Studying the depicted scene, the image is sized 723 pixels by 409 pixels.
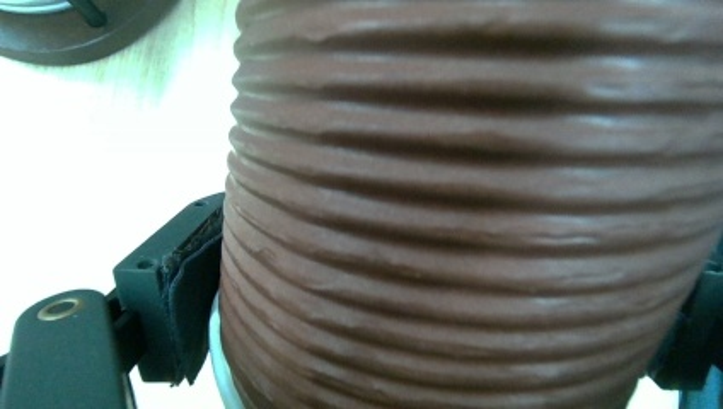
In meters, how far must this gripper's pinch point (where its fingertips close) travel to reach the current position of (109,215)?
0.124

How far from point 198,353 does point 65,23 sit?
0.156 metres

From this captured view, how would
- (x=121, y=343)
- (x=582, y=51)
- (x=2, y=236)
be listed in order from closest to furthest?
(x=582, y=51), (x=121, y=343), (x=2, y=236)

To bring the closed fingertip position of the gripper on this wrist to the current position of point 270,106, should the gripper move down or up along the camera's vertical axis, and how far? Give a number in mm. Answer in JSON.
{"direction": "up", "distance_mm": 16}

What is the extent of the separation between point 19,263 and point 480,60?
19.1cm

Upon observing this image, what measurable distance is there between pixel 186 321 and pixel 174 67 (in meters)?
0.136

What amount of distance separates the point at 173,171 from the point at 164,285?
10.9 centimetres

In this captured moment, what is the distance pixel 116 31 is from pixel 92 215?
0.078 m

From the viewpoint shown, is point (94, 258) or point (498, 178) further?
point (94, 258)

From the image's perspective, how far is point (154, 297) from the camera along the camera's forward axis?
6.4 cm

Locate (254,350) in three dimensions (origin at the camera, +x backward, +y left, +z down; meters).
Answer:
(-0.060, 0.017, 0.024)

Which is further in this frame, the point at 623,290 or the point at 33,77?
the point at 33,77

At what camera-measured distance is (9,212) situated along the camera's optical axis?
15.1cm

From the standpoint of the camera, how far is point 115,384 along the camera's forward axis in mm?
48

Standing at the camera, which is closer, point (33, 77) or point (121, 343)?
point (121, 343)

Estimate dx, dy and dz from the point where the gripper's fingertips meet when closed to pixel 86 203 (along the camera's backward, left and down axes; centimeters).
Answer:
(-4.3, 12.6, -0.2)

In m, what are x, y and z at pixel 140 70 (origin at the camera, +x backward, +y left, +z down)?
(-0.163, 0.098, -0.060)

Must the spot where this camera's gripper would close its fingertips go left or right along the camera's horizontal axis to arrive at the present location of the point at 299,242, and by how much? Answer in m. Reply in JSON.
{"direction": "left", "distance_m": 0.019}

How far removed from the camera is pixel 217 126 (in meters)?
0.164

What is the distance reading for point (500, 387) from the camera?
0.164 ft

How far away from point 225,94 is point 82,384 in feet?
0.465

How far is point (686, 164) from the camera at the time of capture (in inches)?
1.83

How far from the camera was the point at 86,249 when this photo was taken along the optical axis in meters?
0.152

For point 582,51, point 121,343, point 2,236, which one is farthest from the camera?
point 2,236

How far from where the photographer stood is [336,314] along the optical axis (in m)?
0.051

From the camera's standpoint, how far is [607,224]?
46 mm

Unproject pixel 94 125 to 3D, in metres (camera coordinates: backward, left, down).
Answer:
(-0.159, 0.115, -0.034)
